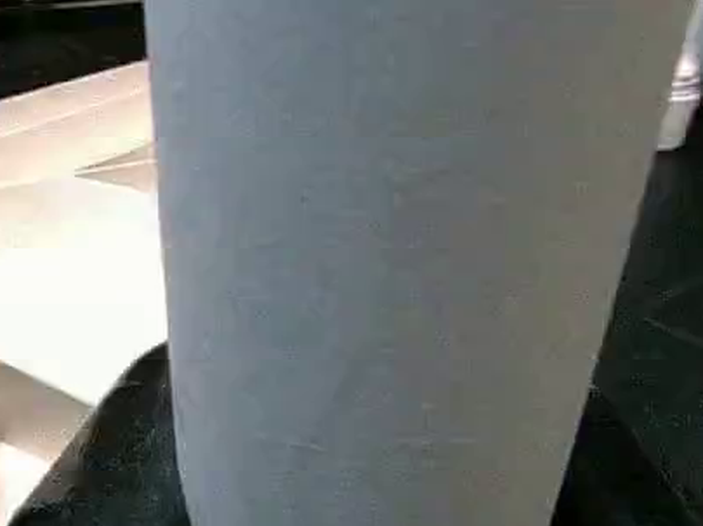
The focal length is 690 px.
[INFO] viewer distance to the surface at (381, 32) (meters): 0.046
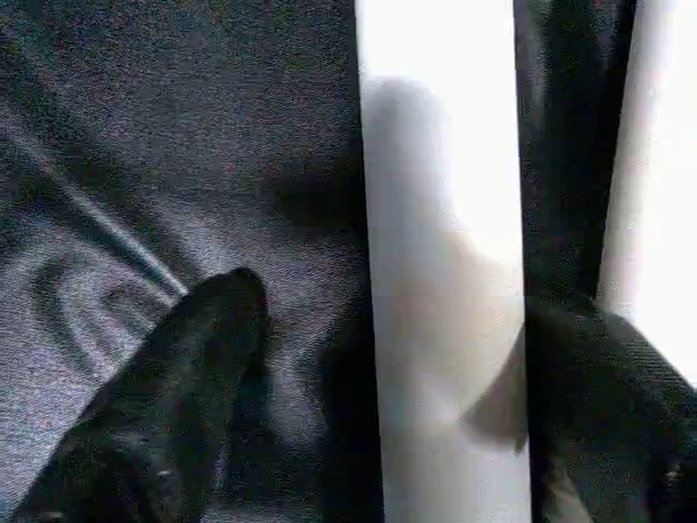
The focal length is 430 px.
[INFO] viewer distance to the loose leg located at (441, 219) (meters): 0.079
